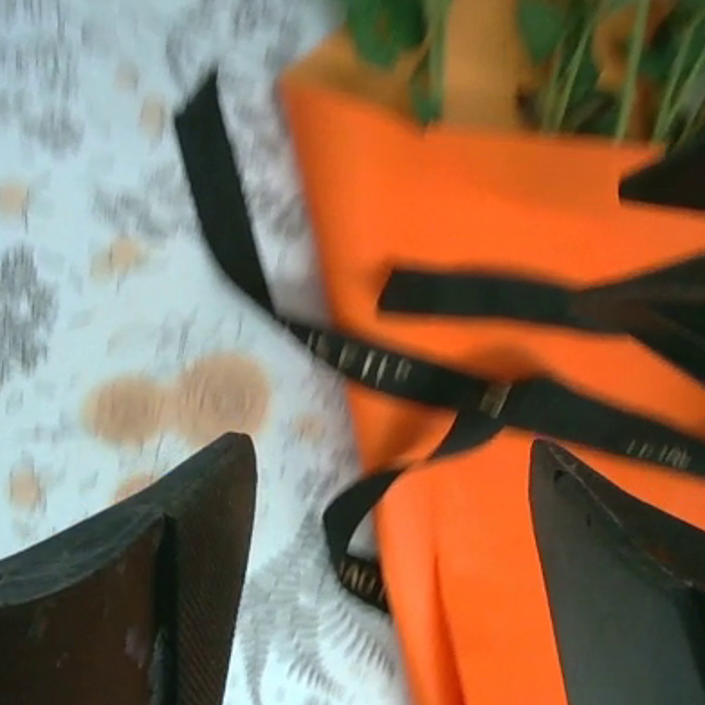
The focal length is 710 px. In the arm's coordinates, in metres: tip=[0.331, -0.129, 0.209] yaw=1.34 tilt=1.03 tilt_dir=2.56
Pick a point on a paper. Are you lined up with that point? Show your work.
Paper: pixel (464, 650)
Going straight down, the gripper lands at: (185, 427)
Error right in the picture ≈ 0.125 m
Error up in the picture ≈ -0.107 m
Picture right, in the arm's axes = (cos(yaw), sin(yaw)) = (cos(1.34), sin(1.34)) = (0.229, 0.973)
Picture up, in the arm's axes = (-sin(yaw), cos(yaw)) = (-0.973, 0.229)
Move = error right × picture right + error up × picture up = 0.125 × (0.229, 0.973) + (-0.107) × (-0.973, 0.229) = (0.133, 0.097) m
Target = tip + move = (0.331, -0.129) + (0.133, 0.097) = (0.464, -0.032) m
Length of the move = √(0.133² + 0.097²) = 0.165 m
Lined up (within 0.02 m)? 0.165 ≥ 0.02, so no
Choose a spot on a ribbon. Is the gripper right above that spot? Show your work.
Ribbon: pixel (354, 552)
Going straight down, the gripper lands at: (185, 427)
Error right in the picture ≈ 0.085 m
Error up in the picture ≈ -0.064 m
Picture right, in the arm's axes = (cos(yaw), sin(yaw)) = (cos(1.34), sin(1.34)) = (0.229, 0.973)
Picture up, in the arm's axes = (-sin(yaw), cos(yaw)) = (-0.973, 0.229)
Move = error right × picture right + error up × picture up = 0.085 × (0.229, 0.973) + (-0.064) × (-0.973, 0.229) = (0.082, 0.068) m
Target = tip + move = (0.331, -0.129) + (0.082, 0.068) = (0.413, -0.061) m
Length of the move = √(0.082² + 0.068²) = 0.107 m
Lined up (within 0.02 m)? 0.107 ≥ 0.02, so no
